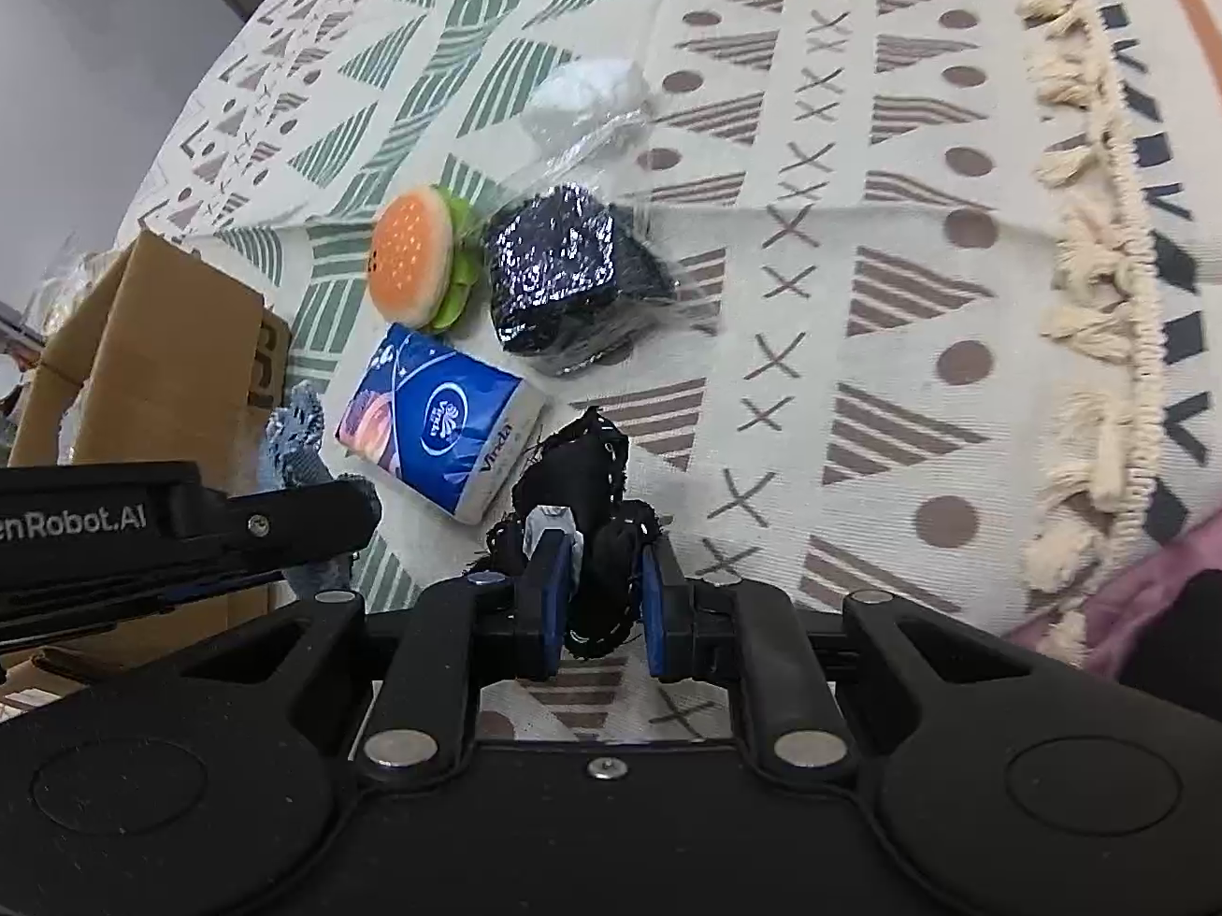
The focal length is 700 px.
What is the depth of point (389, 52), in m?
0.435
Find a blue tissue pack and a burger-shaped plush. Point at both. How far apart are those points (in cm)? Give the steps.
Blue tissue pack: pixel (449, 422), depth ≈ 23.7 cm
Burger-shaped plush: pixel (424, 270), depth ≈ 26.3 cm
Gap across the image ≈ 6.0 cm
Depth gap = 26.3 - 23.7 = 2.6 cm
Distance = sqrt(gap across the image^2 + depth gap^2) = sqrt(6.0^2 + 2.6^2) = 6.5 cm
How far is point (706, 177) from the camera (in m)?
0.265
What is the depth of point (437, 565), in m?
0.244
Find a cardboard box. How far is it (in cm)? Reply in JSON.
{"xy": [174, 355], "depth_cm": 26.1}
